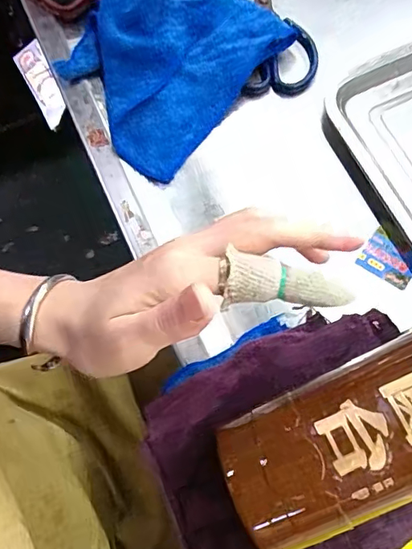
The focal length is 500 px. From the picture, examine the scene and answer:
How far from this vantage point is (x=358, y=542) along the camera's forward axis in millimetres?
293

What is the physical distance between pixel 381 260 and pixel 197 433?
0.207m

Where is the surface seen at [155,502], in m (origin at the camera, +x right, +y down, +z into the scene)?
(-0.041, 0.190, 0.422)

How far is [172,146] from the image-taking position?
452 mm

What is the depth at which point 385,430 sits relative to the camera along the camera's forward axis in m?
0.245

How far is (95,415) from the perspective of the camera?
474mm

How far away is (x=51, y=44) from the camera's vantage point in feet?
1.643

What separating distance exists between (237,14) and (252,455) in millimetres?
408

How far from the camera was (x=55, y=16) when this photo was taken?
0.507 metres

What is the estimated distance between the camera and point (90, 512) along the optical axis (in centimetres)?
40.6

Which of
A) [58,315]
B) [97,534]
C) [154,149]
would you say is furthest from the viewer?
[154,149]

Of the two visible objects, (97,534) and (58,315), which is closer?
(58,315)

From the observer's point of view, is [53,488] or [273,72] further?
[273,72]

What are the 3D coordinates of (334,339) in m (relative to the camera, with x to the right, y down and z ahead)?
(0.095, 0.048, 0.364)

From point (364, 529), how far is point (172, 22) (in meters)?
0.452

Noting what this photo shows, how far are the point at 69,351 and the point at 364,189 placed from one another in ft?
0.958

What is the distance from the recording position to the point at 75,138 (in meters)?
1.170

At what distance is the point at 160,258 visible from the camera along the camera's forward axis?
25.8 cm

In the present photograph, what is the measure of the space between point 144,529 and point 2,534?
0.204 metres

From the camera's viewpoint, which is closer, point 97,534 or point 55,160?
point 97,534

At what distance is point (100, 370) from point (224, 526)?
0.134 meters

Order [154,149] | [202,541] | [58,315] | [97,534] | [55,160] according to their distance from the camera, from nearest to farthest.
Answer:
[58,315]
[202,541]
[97,534]
[154,149]
[55,160]

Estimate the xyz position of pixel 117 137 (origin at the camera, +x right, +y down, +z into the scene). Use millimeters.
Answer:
(-76, -120, 451)
